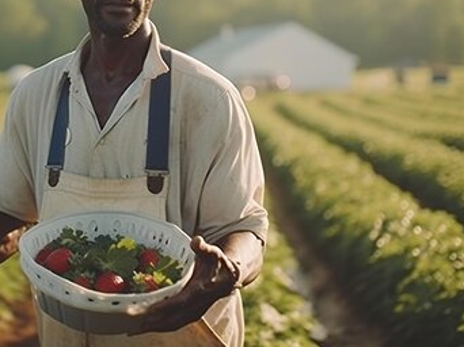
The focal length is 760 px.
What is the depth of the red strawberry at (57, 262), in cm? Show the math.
Opposite edges: (42, 262), (71, 262)
Physical size ≈ 7.9 cm
Apparent size = 71 − 42 = 29 px
Distance = focal length × physical size / apparent size = 760 × 7.9 / 29 = 207.0 cm
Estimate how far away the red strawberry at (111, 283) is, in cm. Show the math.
Opposite edges: (94, 284), (125, 284)
Physical size ≈ 8.5 cm
Apparent size = 125 − 94 = 31 px
Distance = focal length × physical size / apparent size = 760 × 8.5 / 31 = 208.4 cm
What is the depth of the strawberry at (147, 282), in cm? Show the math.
Opposite edges: (134, 284), (159, 284)
Physical size ≈ 6.4 cm
Apparent size = 159 − 134 = 25 px
Distance = focal length × physical size / apparent size = 760 × 6.4 / 25 = 194.6 cm
